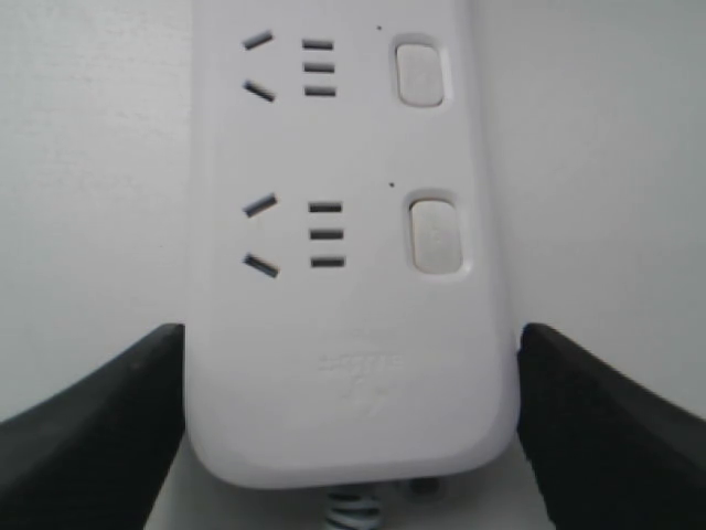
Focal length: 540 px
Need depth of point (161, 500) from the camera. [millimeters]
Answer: 125 millimeters from the camera.
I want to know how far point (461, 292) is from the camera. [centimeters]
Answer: 12.1 centimeters.
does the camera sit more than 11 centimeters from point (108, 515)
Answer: no
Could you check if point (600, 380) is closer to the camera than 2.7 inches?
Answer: no
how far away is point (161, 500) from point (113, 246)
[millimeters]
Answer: Just about 62 millimeters.
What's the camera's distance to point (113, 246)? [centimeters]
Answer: 14.0 centimeters, roughly.
